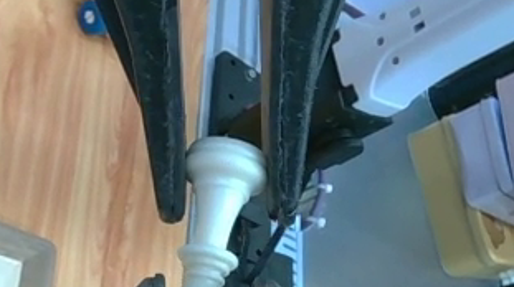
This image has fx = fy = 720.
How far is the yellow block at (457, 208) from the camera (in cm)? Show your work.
Actual span ≈ 17.6 cm
Endpoints: (410, 153), (510, 269)
Apparent span = √((510 - 410)² + (269 - 153)²) = 153 px
Distance = focal length · actual span / apparent span = 720 · 17.6 / 153 = 82.8 cm
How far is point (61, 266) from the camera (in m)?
0.467
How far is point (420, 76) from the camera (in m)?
0.485
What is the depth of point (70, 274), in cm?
46.9
